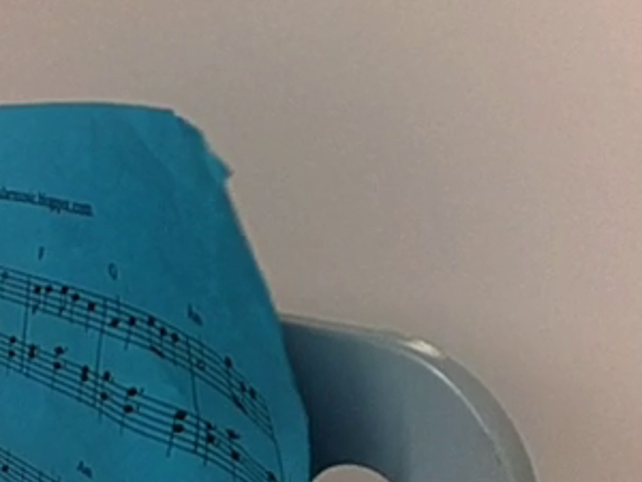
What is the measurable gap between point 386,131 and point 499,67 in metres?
0.084

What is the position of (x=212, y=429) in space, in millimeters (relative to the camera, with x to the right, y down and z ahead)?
(-17, 29, 111)

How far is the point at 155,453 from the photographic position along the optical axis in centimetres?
11.9

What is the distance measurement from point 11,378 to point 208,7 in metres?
0.425

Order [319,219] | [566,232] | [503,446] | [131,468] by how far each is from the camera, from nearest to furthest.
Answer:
[503,446], [131,468], [566,232], [319,219]

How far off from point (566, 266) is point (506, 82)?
11.7cm

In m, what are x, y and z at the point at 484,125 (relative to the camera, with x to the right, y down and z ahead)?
(0.100, -0.071, 0.440)

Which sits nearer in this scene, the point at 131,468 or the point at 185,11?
the point at 131,468

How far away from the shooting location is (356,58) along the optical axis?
47.5 centimetres

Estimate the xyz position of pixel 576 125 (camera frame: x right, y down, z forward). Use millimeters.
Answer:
(151, -69, 414)

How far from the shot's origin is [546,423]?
435 mm

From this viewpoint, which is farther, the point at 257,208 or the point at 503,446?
the point at 257,208

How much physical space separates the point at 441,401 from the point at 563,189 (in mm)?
352

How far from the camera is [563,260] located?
1.391 feet

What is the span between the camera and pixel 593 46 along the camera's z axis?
0.405 meters

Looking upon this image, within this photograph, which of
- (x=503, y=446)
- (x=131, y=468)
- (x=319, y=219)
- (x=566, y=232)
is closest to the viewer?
(x=503, y=446)

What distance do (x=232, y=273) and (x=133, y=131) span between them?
34 millimetres

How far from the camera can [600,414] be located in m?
0.419

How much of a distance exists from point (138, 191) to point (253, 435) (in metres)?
0.047

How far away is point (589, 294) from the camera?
1.372 feet

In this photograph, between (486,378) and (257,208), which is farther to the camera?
(257,208)

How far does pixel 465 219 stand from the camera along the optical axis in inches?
17.72

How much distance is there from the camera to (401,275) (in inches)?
18.63
